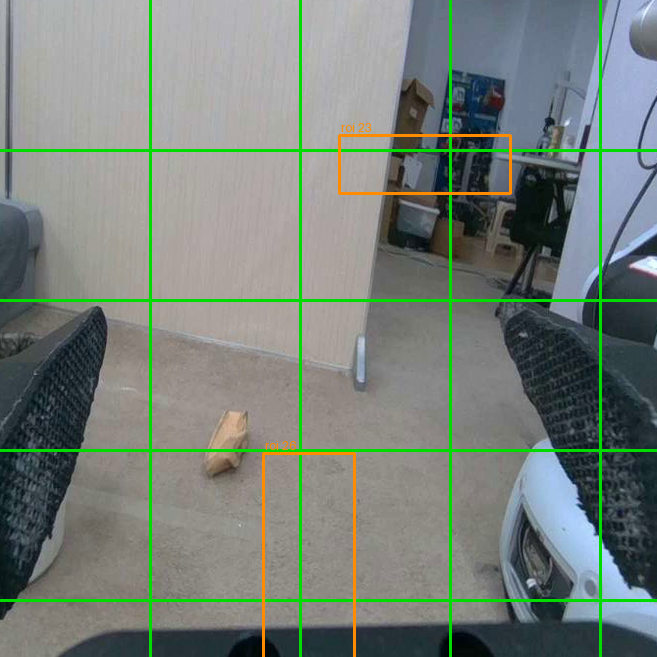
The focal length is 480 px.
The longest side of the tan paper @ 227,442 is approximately 16.4cm.
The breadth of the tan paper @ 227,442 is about 9.1cm.
